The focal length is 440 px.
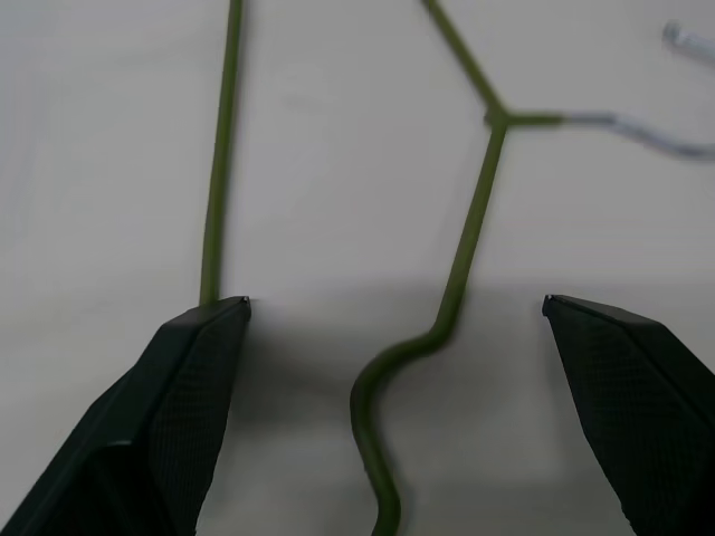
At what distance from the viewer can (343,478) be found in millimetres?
92

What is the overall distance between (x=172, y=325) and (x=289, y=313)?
3.5cm

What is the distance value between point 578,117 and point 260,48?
3.95 inches

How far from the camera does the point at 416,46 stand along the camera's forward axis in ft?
0.469

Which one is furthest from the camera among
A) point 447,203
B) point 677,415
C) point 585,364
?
point 447,203

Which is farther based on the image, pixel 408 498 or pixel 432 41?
pixel 432 41

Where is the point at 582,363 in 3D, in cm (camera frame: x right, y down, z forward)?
(4.6, 1.9, 8.7)

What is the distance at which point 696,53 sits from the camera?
0.151m

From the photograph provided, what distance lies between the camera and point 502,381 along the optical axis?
0.338ft

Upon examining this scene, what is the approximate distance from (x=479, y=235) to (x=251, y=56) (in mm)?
88

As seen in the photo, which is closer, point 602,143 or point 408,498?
point 408,498

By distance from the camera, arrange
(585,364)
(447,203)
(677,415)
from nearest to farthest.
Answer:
(677,415), (585,364), (447,203)

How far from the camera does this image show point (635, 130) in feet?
0.439

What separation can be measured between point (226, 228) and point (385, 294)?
0.044 metres

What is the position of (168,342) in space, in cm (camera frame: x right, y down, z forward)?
(-2.9, 1.2, 7.0)

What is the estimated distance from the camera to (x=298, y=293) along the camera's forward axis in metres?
0.108

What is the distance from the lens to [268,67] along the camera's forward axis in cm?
13.4

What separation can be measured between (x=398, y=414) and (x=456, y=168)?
0.069 m

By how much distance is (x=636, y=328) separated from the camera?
72 millimetres

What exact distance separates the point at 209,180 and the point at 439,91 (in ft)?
0.242

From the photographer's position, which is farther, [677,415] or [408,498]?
[408,498]

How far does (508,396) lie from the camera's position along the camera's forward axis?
0.101 meters

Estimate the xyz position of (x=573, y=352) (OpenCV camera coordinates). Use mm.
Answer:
(46, 18, 91)
